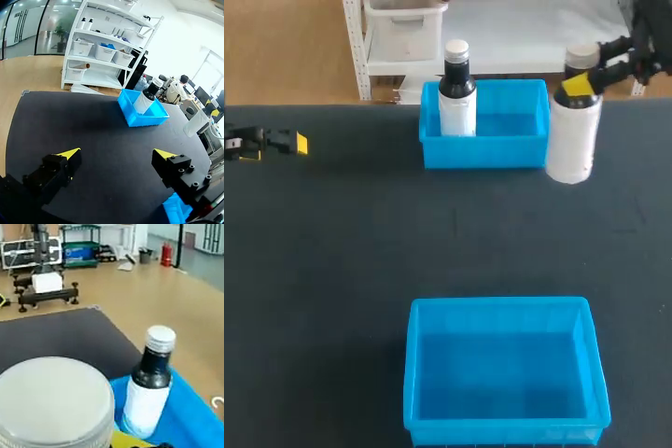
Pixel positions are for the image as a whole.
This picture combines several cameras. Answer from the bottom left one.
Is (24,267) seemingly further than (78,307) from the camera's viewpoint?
Yes

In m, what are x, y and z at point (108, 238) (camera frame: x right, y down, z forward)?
(-0.020, -1.947, 4.515)

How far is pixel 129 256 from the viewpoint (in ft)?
13.925

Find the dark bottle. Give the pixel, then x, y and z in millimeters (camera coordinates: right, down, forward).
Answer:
(148, 379), at (52, 60, 330)

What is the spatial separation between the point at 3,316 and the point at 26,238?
186.7 cm

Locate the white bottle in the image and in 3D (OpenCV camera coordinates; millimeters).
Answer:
[52, 418], at (-18, 25, 69)

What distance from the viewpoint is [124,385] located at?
1.414 feet

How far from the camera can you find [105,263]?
14.308 feet

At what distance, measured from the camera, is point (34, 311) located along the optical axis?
2.478m

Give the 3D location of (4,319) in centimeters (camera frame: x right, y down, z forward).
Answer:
(-110.4, -17.8, 231.4)

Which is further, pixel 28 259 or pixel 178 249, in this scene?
pixel 178 249

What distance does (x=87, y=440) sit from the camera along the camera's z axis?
0.068 metres

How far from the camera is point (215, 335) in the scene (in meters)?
2.353

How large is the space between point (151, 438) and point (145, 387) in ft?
0.428

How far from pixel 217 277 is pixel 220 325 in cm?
146.2

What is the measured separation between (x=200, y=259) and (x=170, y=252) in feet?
2.196

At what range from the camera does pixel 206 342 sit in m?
2.224

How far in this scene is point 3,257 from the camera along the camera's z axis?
3353mm

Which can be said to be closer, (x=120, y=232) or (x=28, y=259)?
(x=28, y=259)
